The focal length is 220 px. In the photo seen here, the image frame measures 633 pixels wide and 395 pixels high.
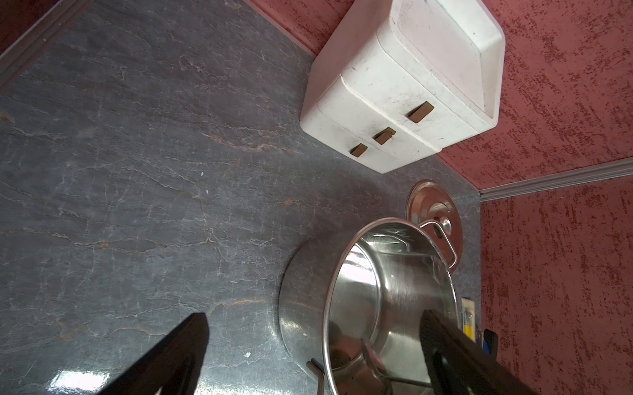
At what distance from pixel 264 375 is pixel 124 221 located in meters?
0.302

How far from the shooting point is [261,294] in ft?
1.238

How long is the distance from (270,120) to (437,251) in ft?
1.250

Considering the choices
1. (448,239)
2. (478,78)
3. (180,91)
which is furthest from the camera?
(448,239)

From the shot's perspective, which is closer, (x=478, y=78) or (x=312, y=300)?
(x=312, y=300)

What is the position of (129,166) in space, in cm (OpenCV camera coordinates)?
(-26.6, -4.0, 32.0)

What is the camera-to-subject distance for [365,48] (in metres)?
0.310

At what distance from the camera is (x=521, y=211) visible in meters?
0.764

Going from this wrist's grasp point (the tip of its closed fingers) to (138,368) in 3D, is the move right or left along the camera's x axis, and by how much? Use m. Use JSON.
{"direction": "left", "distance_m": 0.052}

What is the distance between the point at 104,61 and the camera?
1.078ft

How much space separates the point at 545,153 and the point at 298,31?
0.760 metres

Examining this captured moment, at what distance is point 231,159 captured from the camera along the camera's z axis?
1.297 ft

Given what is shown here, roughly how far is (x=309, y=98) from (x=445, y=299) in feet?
1.436

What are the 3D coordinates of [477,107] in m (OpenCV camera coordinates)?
(0.268, -0.137, 0.363)

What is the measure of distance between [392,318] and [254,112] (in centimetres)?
48.6

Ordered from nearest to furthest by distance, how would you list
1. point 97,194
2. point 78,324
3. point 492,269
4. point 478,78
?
point 78,324 < point 97,194 < point 478,78 < point 492,269

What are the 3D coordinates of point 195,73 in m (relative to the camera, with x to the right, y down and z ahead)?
(-0.210, -0.203, 0.392)

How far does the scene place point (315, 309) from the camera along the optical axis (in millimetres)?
273

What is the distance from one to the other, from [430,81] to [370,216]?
0.978 feet

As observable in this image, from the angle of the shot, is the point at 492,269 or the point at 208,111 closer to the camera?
the point at 208,111

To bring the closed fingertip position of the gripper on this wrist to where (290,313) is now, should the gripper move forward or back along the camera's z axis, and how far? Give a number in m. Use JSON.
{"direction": "forward", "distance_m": 0.244}

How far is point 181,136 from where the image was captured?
36.2 centimetres

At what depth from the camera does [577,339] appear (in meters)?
0.565

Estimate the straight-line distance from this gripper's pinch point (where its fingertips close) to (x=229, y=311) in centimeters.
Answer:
31.0

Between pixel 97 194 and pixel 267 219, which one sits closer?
pixel 97 194

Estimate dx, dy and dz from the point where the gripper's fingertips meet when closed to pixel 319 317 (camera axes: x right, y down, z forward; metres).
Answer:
(0.006, 0.082, 0.164)

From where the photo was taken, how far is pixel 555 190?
0.711 m
